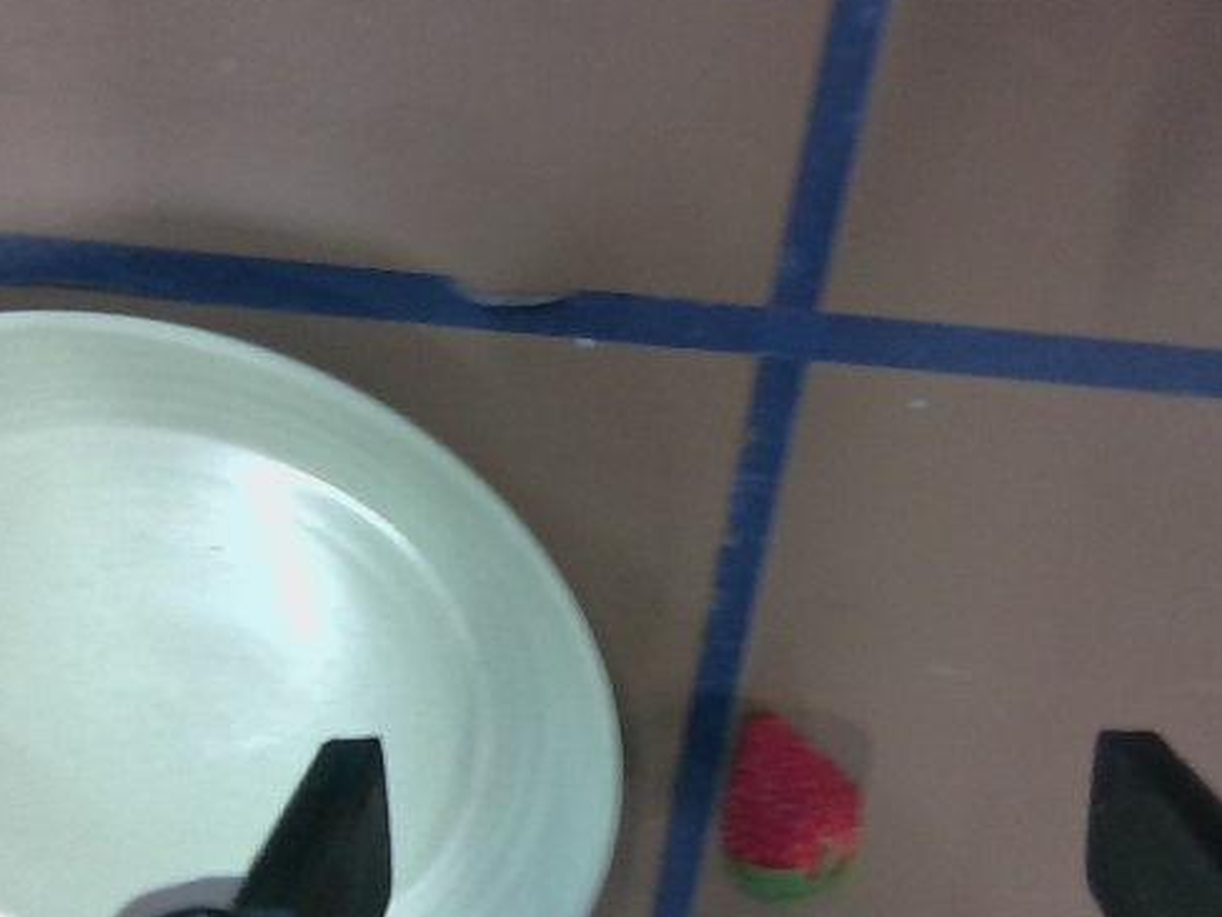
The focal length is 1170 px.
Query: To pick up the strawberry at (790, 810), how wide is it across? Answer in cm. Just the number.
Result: 3
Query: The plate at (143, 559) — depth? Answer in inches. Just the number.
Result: 9
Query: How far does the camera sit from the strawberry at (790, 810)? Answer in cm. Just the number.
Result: 25
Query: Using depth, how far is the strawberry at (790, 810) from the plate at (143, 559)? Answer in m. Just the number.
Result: 0.14
